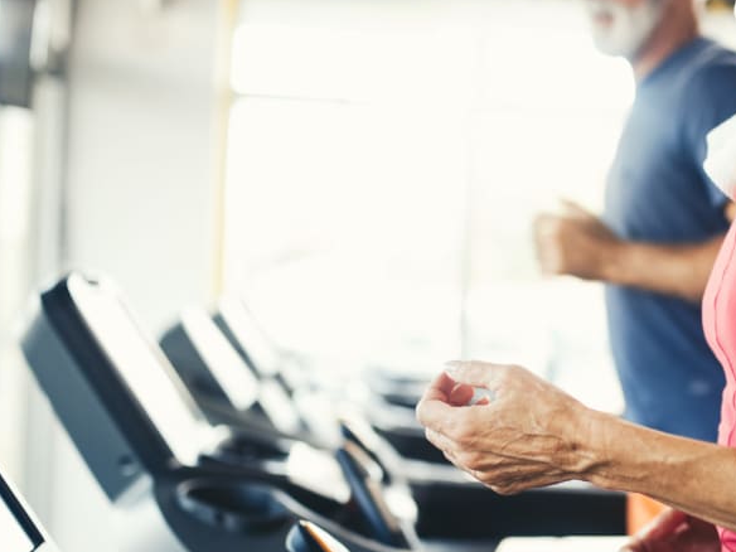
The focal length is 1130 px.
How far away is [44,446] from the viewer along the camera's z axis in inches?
213

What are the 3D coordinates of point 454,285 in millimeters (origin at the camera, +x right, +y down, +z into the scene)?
(470, 51, 6107)

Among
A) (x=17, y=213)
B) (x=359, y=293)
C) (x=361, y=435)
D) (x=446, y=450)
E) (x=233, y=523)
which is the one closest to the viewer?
(x=446, y=450)

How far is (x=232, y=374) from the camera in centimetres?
323

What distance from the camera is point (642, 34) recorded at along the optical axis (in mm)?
2346

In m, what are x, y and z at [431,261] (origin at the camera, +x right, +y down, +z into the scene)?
(0.35, -0.08, 6.10)

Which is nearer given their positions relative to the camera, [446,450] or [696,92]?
[446,450]

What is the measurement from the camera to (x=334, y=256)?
6182 millimetres

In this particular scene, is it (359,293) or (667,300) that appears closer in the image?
(667,300)

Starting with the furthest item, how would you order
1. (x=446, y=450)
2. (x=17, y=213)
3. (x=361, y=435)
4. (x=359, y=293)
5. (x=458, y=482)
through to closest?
(x=359, y=293) → (x=17, y=213) → (x=458, y=482) → (x=361, y=435) → (x=446, y=450)

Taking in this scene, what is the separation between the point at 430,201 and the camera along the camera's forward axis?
238 inches

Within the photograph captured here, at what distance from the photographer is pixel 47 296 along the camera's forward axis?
1873 millimetres

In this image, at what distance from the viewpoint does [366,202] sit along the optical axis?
6.09 m

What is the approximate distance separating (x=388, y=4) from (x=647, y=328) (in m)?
4.18

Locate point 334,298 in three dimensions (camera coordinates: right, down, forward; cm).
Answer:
(-17, 12, 622)

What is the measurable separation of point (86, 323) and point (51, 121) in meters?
3.80

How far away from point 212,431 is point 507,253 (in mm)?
3862

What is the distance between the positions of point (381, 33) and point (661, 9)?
3.69 m

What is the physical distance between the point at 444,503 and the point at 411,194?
3001 mm

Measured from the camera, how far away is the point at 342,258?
6.19 meters

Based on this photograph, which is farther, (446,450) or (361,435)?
(361,435)

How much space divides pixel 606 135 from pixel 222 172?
2018 mm

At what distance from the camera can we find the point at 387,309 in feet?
20.3
